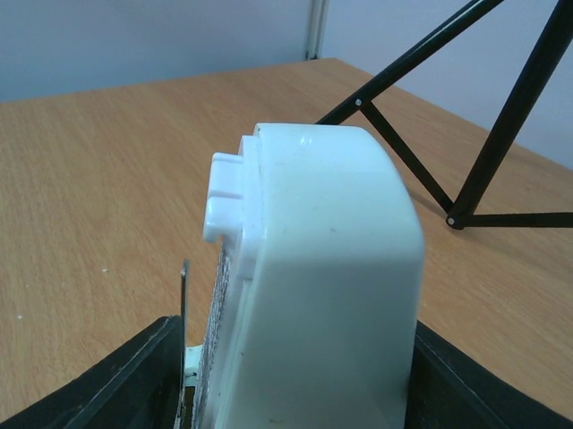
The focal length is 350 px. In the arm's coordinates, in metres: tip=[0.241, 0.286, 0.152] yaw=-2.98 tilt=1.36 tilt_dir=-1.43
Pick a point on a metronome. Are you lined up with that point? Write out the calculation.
Metronome: pixel (321, 269)
Where the gripper would land if lowered straight down: (286, 336)
Error right in the image: about 0.001 m
Error up in the image: about -0.014 m (measured in the arm's xy plane; from this camera angle, the point appears above the landing spot)
Image right, in the arm's axes = (cos(yaw), sin(yaw)) = (cos(-2.98), sin(-2.98)) = (-0.987, -0.161)
Image up, in the arm's axes = (-sin(yaw), cos(yaw)) = (0.161, -0.987)
Move = error right * image right + error up * image up = 0.001 * (-0.987, -0.161) + (-0.014) * (0.161, -0.987) = (-0.003, 0.014) m
Goal = tip + move = (0.241, 0.286) + (-0.003, 0.014) = (0.238, 0.300) m
Length of the move = sqrt((-0.003)^2 + 0.014^2) = 0.014 m
Lined up (within 0.02 m)? 0.014 < 0.02, so yes
